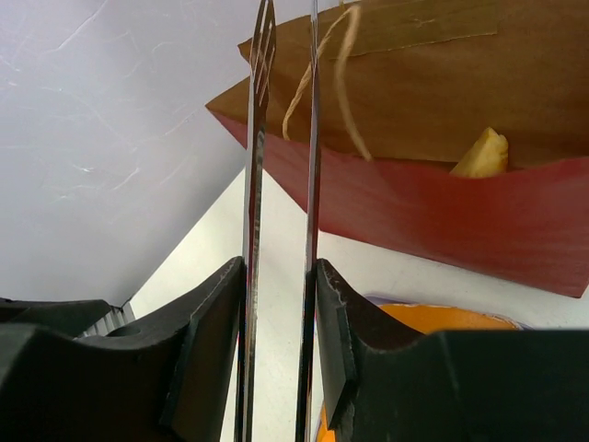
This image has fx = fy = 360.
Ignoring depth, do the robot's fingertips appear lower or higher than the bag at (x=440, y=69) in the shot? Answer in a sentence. In the shot, the robot's fingertips appear lower than the bag at (x=440, y=69).
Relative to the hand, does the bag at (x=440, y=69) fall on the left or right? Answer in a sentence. It's right for the bag.
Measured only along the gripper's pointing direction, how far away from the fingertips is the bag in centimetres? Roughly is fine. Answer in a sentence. That'd be 23 cm.
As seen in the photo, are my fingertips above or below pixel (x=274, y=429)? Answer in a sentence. In the photo, the fingertips are above pixel (x=274, y=429).
